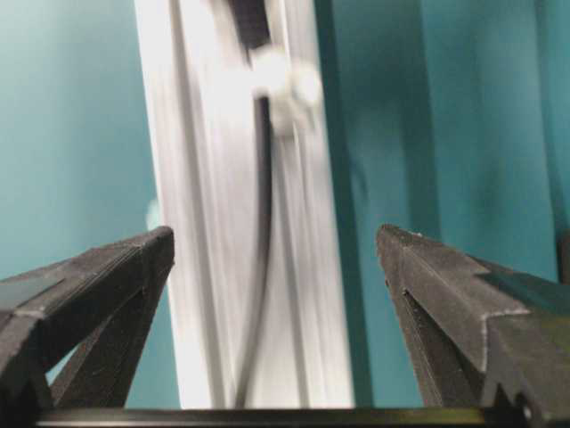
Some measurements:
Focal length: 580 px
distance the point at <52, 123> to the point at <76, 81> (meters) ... 0.019
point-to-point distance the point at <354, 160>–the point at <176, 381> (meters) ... 0.111
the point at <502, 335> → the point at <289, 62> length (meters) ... 0.154
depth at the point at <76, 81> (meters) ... 0.222
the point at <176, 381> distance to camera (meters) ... 0.228
